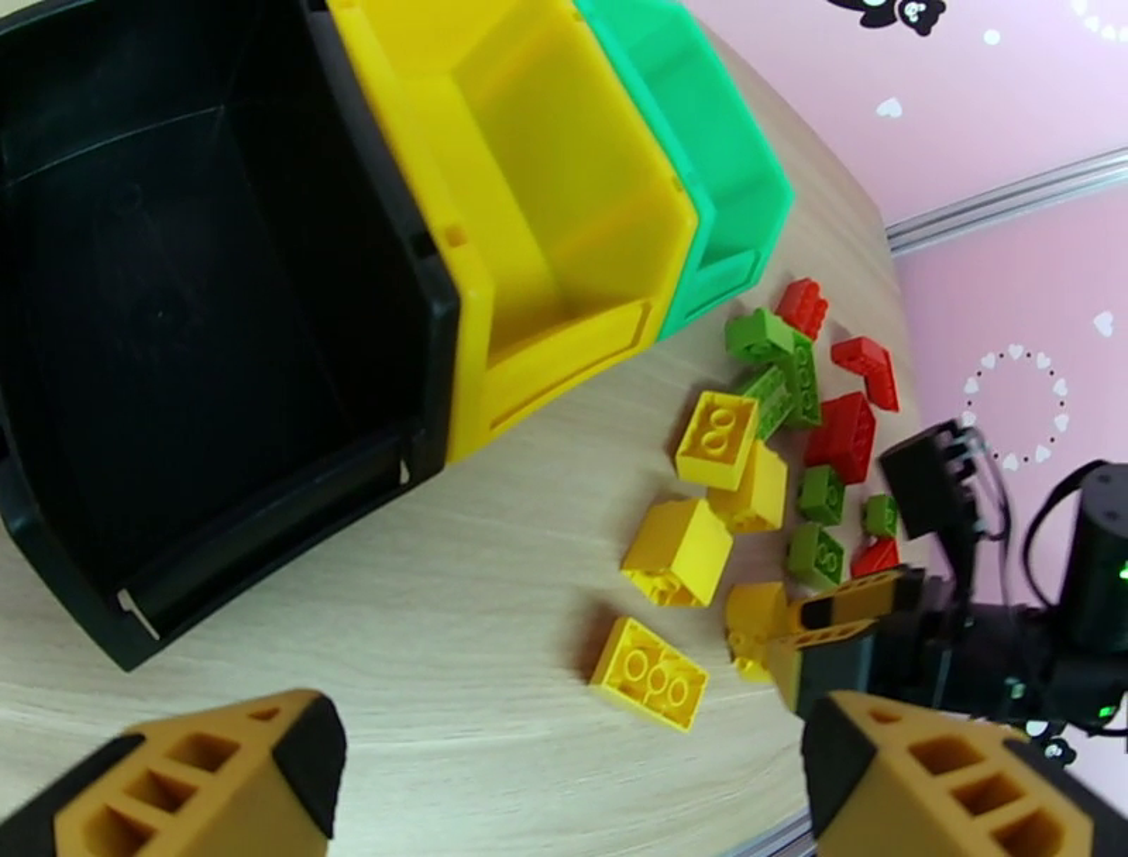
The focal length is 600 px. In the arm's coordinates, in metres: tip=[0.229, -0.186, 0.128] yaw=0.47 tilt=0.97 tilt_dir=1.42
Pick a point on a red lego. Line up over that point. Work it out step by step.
Red lego: pixel (804, 307)
Where the gripper would land: (341, 653)
Offset right in the image ~ 0.306 m
Offset up in the image ~ 0.222 m
Image right, in the arm's axes = (cos(yaw), sin(yaw)) = (cos(0.47), sin(0.47)) = (0.892, 0.453)
Image up, in the arm's axes = (-sin(yaw), cos(yaw)) = (-0.453, 0.892)
Move = offset right * image right + offset up * image up = 0.306 * (0.892, 0.453) + 0.222 * (-0.453, 0.892) = (0.172, 0.337) m
New position = tip + move = (0.229, -0.186) + (0.172, 0.337) = (0.401, 0.151) m
Length of the move = sqrt(0.172**2 + 0.337**2) = 0.378 m
Lined up already (within 0.02 m)? 0.378 >= 0.02, so no
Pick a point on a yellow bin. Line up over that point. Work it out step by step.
Yellow bin: pixel (557, 209)
Where the gripper would land: (341, 653)
Offset right in the image ~ 0.071 m
Offset up in the image ~ 0.186 m
Image right, in the arm's axes = (cos(yaw), sin(yaw)) = (cos(0.47), sin(0.47)) = (0.892, 0.453)
Image up, in the arm's axes = (-sin(yaw), cos(yaw)) = (-0.453, 0.892)
Move = offset right * image right + offset up * image up = 0.071 * (0.892, 0.453) + 0.186 * (-0.453, 0.892) = (-0.021, 0.198) m
New position = tip + move = (0.229, -0.186) + (-0.021, 0.198) = (0.208, 0.012) m
Length of the move = sqrt((-0.021)**2 + 0.198**2) = 0.199 m
Lined up already (within 0.02 m)? 0.199 >= 0.02, so no
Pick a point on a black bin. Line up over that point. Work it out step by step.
Black bin: pixel (229, 299)
Where the gripper would land: (341, 653)
Offset right in the image ~ -0.053 m
Offset up in the image ~ 0.113 m
Image right, in the arm's axes = (cos(yaw), sin(yaw)) = (cos(0.47), sin(0.47)) = (0.892, 0.453)
Image up, in the arm's axes = (-sin(yaw), cos(yaw)) = (-0.453, 0.892)
Move = offset right * image right + offset up * image up = -0.053 * (0.892, 0.453) + 0.113 * (-0.453, 0.892) = (-0.098, 0.077) m
New position = tip + move = (0.229, -0.186) + (-0.098, 0.077) = (0.131, -0.109) m
Length of the move = sqrt((-0.098)**2 + 0.077**2) = 0.125 m
Lined up already (within 0.02 m)? 0.125 >= 0.02, so no
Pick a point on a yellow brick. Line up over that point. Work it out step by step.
Yellow brick: pixel (676, 560)
Where the gripper would land: (341, 653)
Offset right in the image ~ 0.134 m
Offset up in the image ~ 0.038 m
Image right, in the arm's axes = (cos(yaw), sin(yaw)) = (cos(0.47), sin(0.47)) = (0.892, 0.453)
Image up, in the arm's axes = (-sin(yaw), cos(yaw)) = (-0.453, 0.892)
Move = offset right * image right + offset up * image up = 0.134 * (0.892, 0.453) + 0.038 * (-0.453, 0.892) = (0.102, 0.095) m
New position = tip + move = (0.229, -0.186) + (0.102, 0.095) = (0.331, -0.091) m
Length of the move = sqrt(0.102**2 + 0.095**2) = 0.139 m
Lined up already (within 0.02 m)? 0.139 >= 0.02, so no
